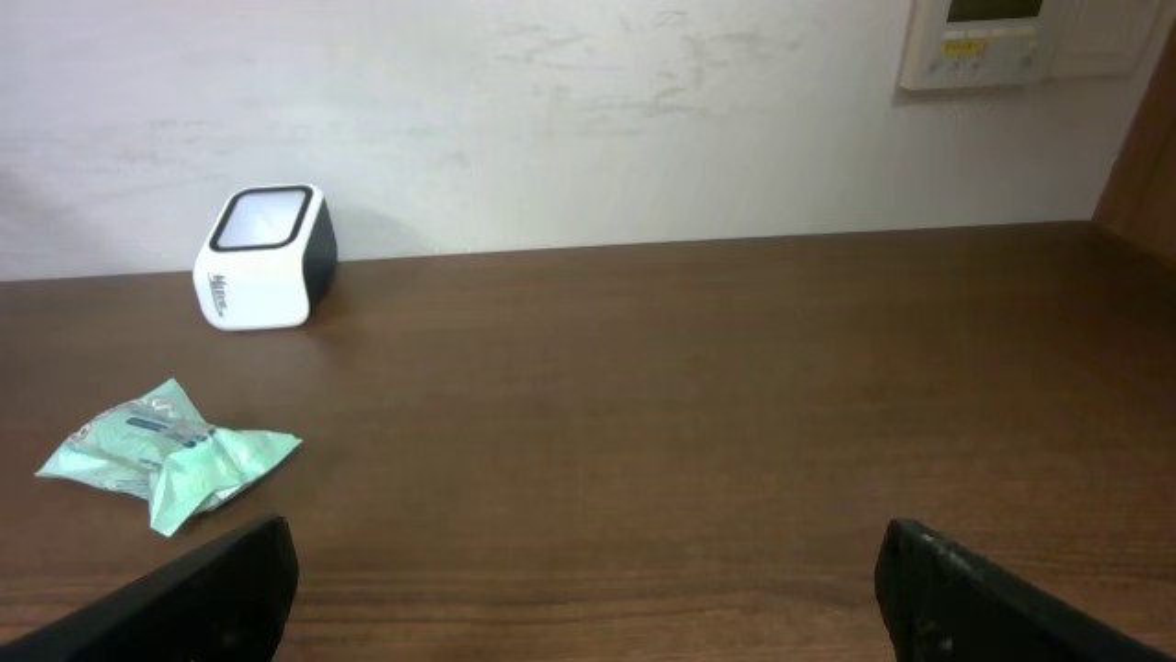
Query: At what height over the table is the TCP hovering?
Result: The fingertips are 16.7 centimetres off the table.
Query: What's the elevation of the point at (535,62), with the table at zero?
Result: Measured up from the table, the point at (535,62) is at 18.3 centimetres.
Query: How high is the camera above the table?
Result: The lens's height over the table is 24.5 centimetres.
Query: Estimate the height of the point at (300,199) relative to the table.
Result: The point at (300,199) is 8.6 centimetres above the table.
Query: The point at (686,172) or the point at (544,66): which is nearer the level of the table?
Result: The one that's lower is the point at (686,172).
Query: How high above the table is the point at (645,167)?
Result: Measured up from the table, the point at (645,167) is at 8.1 centimetres.
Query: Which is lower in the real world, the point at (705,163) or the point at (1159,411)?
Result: The one that's lower is the point at (1159,411).
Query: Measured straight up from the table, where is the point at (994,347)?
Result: Relative to the table, the height of the point at (994,347) is 0.0 centimetres.
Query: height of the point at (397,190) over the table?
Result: The point at (397,190) is 7.1 centimetres above the table.
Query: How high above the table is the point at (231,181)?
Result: Relative to the table, the height of the point at (231,181) is 9.0 centimetres.
